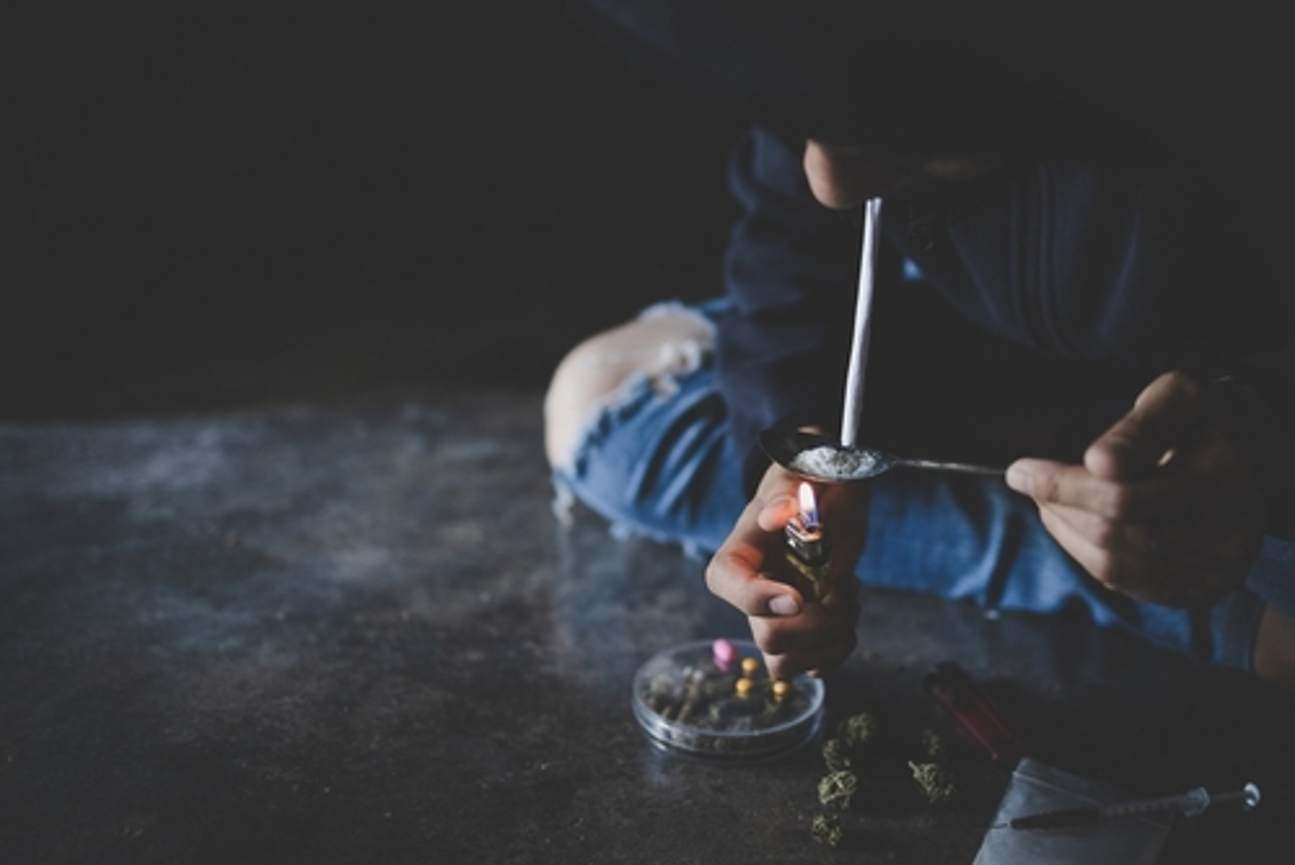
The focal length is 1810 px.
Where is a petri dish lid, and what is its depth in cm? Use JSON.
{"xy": [723, 705], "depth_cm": 87.1}
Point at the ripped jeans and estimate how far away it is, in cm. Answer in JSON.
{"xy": [907, 534], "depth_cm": 96.8}
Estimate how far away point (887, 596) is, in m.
0.991
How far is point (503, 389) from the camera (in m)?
1.286
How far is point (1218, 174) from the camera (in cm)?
75.3
